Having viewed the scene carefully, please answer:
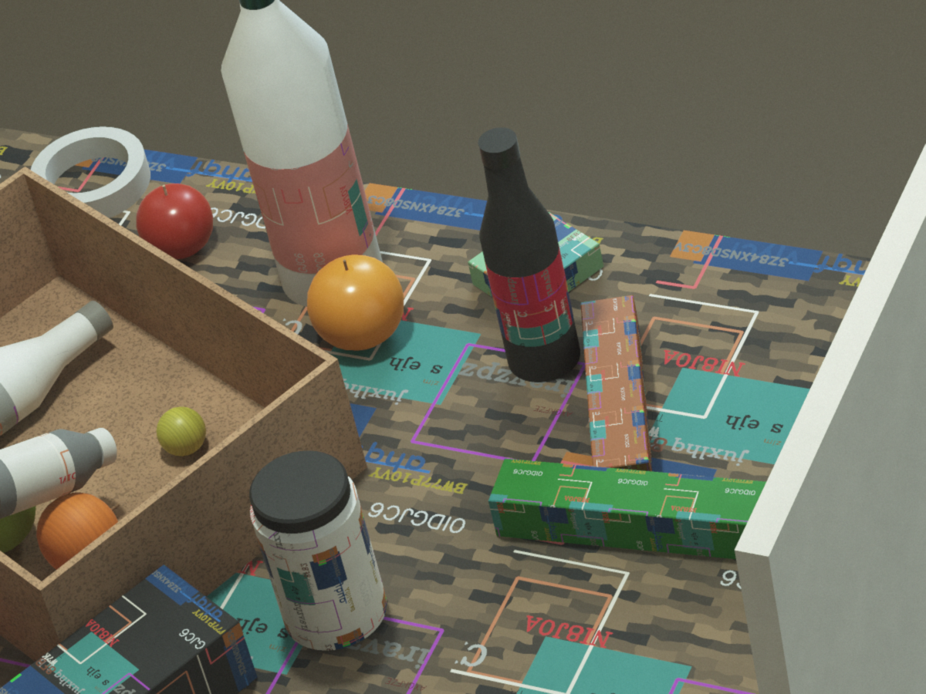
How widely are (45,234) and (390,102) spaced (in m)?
1.626

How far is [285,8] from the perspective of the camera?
102.38 inches

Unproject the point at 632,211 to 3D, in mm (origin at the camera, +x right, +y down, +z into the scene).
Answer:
(214, -171, 4151)

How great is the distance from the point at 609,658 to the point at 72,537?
0.430 m

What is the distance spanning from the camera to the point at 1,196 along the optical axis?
2.759 m

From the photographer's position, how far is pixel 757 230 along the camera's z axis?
13.398 feet

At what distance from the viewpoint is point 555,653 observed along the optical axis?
7.980ft

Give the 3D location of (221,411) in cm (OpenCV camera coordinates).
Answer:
(-19.8, 5.3, 268.2)

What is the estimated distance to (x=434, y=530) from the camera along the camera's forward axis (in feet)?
8.355

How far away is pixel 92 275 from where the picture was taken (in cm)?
278.7

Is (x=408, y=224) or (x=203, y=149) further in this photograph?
(x=203, y=149)

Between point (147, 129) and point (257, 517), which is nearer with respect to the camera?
point (257, 517)

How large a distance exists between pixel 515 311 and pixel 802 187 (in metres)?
1.589

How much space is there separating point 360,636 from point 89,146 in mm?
679

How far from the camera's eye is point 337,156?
2.666m

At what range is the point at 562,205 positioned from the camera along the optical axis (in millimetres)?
4183

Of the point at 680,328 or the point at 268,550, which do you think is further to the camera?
the point at 680,328
